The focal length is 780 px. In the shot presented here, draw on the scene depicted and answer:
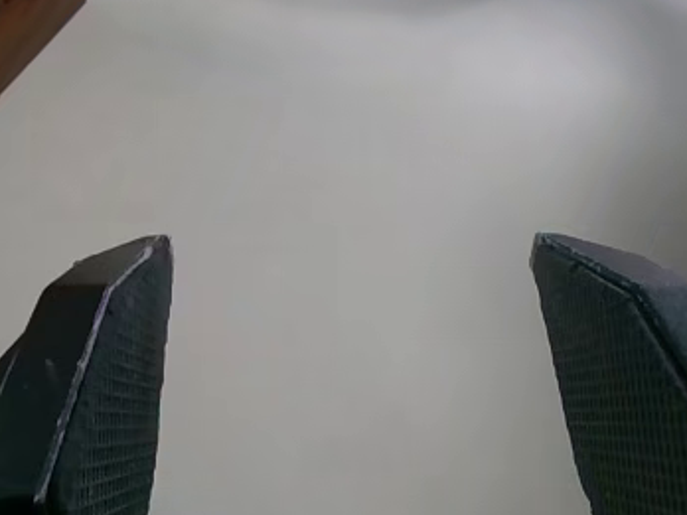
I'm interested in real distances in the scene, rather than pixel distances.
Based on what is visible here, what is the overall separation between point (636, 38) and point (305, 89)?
0.510 ft

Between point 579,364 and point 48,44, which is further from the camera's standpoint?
point 48,44

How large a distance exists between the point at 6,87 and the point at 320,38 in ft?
0.379

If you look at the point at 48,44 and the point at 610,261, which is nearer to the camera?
the point at 610,261

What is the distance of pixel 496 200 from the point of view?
9.69 inches

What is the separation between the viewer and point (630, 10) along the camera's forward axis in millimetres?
349

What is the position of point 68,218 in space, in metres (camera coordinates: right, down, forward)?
(-0.077, -0.011, 0.212)

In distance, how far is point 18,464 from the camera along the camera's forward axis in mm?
61

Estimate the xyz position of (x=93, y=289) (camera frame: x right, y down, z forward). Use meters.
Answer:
(-0.025, 0.003, 0.078)

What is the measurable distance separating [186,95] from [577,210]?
0.433ft

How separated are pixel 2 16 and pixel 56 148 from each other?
5.3 centimetres

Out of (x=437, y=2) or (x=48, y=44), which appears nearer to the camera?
(x=48, y=44)

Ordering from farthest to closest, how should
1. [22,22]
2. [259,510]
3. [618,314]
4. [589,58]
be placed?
[589,58] > [22,22] > [259,510] > [618,314]

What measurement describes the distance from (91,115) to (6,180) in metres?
0.038

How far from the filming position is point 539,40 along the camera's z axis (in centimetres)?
31.8

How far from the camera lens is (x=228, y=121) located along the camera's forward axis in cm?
25.0

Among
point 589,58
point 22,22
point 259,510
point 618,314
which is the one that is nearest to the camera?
point 618,314

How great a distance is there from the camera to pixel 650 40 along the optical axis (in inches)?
13.12

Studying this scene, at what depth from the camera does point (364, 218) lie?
0.754 ft

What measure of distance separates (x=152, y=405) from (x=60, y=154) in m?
0.159

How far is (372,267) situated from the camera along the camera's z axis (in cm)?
21.7

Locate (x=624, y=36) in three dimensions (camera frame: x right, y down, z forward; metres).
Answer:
(0.118, -0.094, 0.332)

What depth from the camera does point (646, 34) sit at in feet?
1.105
